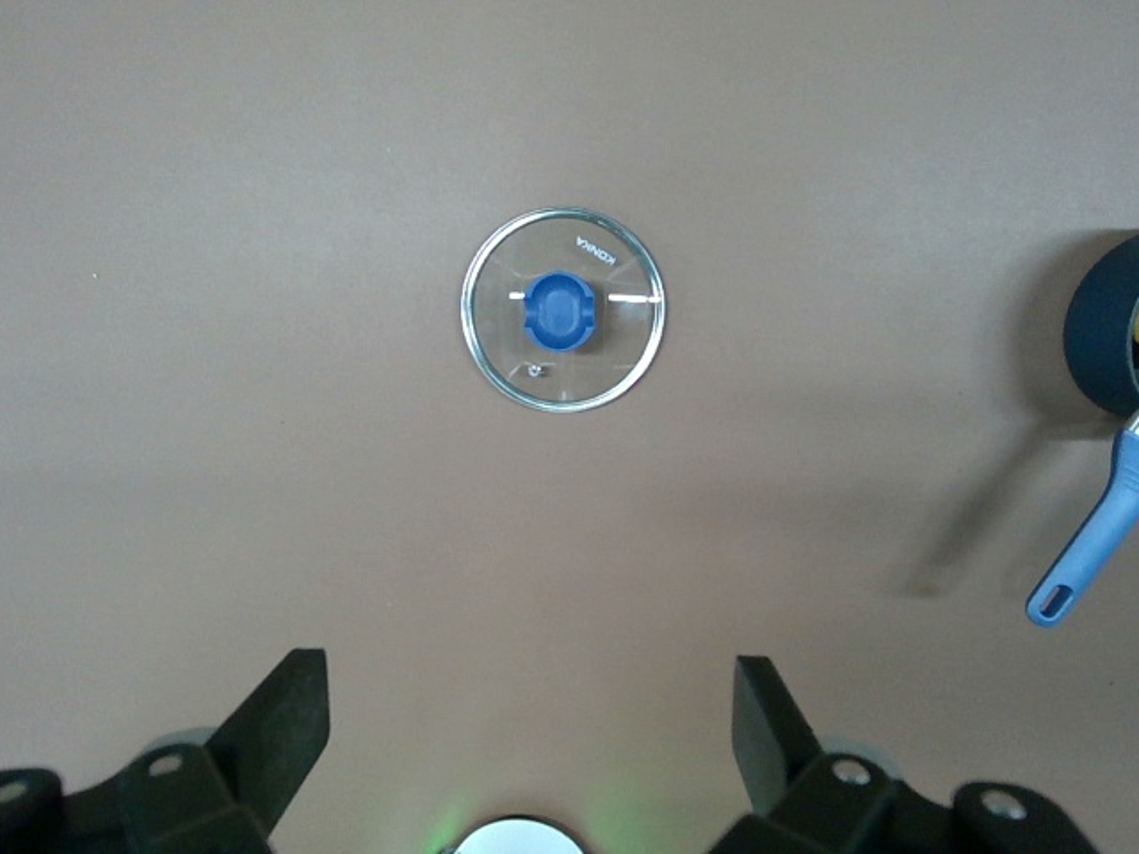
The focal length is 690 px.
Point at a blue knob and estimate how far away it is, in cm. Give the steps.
Location: (559, 298)
Endpoints: (560, 271), (560, 351)
Size in pixels = 351 - 271 = 80 px
Real size ≈ 6.2 cm
Depth = focal length * real size / size in pixels = 690 * 6.2 / 80 = 53.5 cm
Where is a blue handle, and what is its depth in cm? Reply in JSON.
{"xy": [1113, 516], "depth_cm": 51.1}
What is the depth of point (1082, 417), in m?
0.590
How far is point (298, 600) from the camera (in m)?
0.658
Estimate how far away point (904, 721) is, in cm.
65.3
